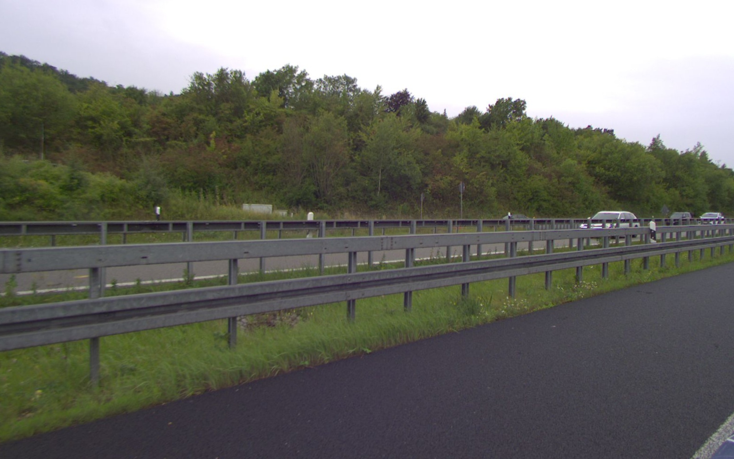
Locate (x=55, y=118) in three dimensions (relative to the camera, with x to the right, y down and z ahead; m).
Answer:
(-29.11, -9.96, 43.03)

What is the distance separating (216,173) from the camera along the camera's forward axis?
42270 mm

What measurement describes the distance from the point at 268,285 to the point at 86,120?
47811mm

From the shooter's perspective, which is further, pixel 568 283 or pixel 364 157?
pixel 364 157

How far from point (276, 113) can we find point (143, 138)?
14.1 m

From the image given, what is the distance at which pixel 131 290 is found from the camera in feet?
23.7

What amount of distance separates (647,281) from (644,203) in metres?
70.5

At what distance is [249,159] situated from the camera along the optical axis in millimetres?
45758

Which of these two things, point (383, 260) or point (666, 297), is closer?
point (666, 297)

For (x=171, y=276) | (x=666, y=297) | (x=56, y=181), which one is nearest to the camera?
(x=666, y=297)

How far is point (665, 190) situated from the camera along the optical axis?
73642mm

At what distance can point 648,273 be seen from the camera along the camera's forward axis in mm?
11028

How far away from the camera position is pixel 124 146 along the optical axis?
4468 cm

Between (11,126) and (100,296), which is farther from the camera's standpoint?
(11,126)

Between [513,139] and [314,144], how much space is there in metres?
28.0

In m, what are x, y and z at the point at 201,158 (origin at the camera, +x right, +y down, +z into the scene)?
(-14.18, -5.83, 39.59)

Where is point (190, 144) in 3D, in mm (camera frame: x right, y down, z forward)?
(-17317, -8020, 45189)

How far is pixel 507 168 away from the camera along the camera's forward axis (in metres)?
58.0

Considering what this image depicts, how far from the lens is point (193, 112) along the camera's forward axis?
158 ft

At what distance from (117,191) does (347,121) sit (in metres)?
38.0

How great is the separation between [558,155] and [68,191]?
60301mm

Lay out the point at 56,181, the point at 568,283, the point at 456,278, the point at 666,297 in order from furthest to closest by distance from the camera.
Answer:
the point at 56,181, the point at 568,283, the point at 666,297, the point at 456,278

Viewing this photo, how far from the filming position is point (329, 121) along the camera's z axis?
141 feet
